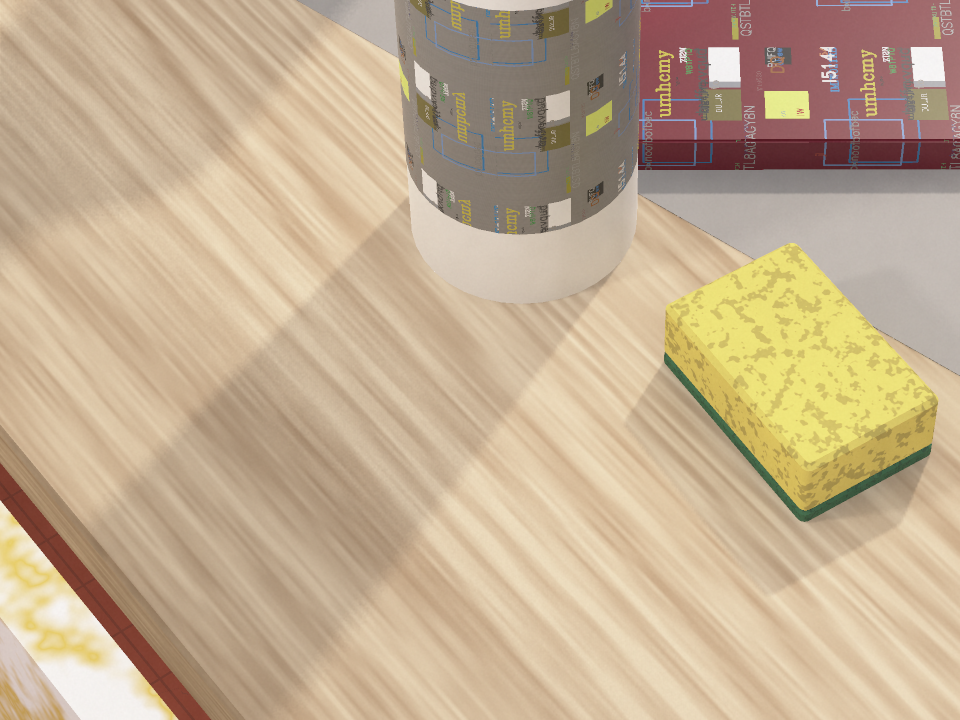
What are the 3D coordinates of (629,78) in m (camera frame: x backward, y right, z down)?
(-1.048, 0.054, -0.101)

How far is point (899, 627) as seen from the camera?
1.012 m

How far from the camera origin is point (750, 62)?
1161 millimetres

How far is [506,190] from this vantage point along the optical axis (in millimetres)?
1058

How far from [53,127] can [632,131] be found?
24.8cm

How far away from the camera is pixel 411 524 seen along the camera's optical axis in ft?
3.432

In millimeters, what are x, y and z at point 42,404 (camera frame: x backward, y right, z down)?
(-1086, -163, 17)

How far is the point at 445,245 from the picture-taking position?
109.9 cm

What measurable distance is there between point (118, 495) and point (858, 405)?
0.268 metres

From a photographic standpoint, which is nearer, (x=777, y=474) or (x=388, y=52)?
(x=777, y=474)

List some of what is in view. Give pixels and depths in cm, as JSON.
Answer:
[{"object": "sponge", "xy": [799, 381], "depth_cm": 103.9}]

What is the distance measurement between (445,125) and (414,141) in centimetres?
3.1

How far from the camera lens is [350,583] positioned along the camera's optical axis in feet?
3.383

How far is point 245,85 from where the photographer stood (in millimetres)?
1185

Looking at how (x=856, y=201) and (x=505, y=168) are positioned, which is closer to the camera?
(x=505, y=168)

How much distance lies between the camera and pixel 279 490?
105.7 cm

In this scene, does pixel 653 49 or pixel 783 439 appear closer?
pixel 783 439

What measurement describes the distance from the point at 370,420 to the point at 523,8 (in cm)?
17.6
